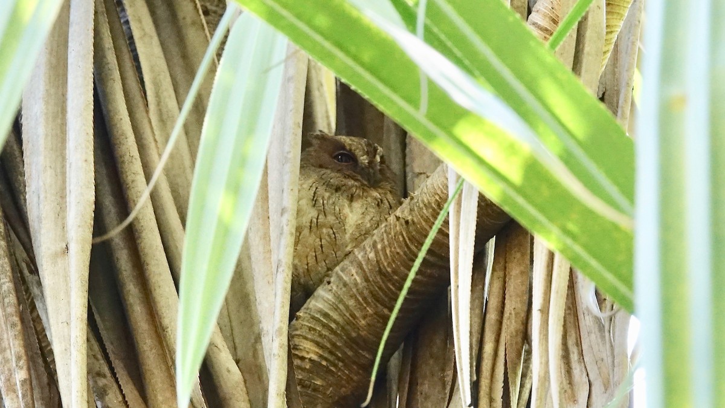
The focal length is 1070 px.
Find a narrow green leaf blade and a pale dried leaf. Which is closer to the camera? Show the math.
Narrow green leaf blade: at (225, 184), depth: about 68.9 cm
Pale dried leaf: at (284, 206), depth: about 99.0 cm
Compare the depths: 68.9 < 99.0
Closer: narrow green leaf blade
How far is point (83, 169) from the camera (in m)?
0.984
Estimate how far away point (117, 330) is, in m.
1.048
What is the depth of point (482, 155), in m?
0.651
